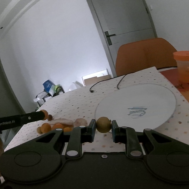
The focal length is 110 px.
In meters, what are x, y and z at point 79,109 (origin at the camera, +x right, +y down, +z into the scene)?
(-0.054, 0.054, 0.403)

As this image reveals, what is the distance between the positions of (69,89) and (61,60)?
1.802 ft

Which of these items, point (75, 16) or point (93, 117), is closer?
point (93, 117)

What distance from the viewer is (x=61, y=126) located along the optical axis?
295 mm

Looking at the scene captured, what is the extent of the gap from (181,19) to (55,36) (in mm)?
1838

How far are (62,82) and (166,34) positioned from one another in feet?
6.137

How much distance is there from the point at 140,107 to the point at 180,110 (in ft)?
0.352

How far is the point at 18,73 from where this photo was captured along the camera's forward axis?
212.9 cm

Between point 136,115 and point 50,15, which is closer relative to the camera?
point 136,115

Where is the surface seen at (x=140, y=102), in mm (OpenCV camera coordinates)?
(130, 21, 288)

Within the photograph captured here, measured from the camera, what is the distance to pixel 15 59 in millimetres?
1984

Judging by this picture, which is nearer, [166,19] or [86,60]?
[166,19]

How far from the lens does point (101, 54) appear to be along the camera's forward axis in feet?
5.379

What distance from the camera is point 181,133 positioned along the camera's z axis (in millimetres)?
152

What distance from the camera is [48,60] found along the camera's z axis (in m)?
1.859

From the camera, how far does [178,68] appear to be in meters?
0.298

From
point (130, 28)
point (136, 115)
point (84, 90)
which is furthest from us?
point (130, 28)

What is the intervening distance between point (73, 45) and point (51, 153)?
1841 mm

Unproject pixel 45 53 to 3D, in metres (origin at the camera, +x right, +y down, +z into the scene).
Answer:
(-0.940, -0.765, 1.811)

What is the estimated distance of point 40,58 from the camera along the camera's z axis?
1.875 m

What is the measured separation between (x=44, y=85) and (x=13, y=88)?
1324 millimetres

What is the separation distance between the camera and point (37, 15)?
1479 millimetres

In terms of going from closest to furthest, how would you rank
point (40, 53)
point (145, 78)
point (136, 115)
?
1. point (136, 115)
2. point (145, 78)
3. point (40, 53)
